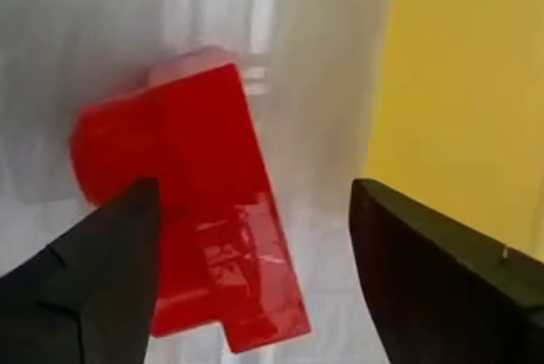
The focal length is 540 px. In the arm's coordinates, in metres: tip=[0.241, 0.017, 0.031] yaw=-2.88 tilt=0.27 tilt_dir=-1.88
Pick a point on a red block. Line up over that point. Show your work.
Red block: pixel (173, 135)
Where the gripper would land: (242, 200)
Gap right in the image ≈ -0.015 m
Gap up in the image ≈ 0.014 m
Image right, in the arm's axes = (cos(yaw), sin(yaw)) = (cos(-2.88), sin(-2.88)) = (-0.966, -0.259)
Image up, in the arm's axes = (-sin(yaw), cos(yaw)) = (0.259, -0.966)
Move = gap right * image right + gap up * image up = -0.015 * (-0.966, -0.259) + 0.014 * (0.259, -0.966) = (0.018, -0.010) m
Target = tip + move = (0.241, 0.017) + (0.018, -0.010) = (0.259, 0.007) m
Distance to move = sqrt(0.018^2 + (-0.010)^2) = 0.021 m
Lined up already (within 0.02 m)? 0.021 >= 0.02, so no
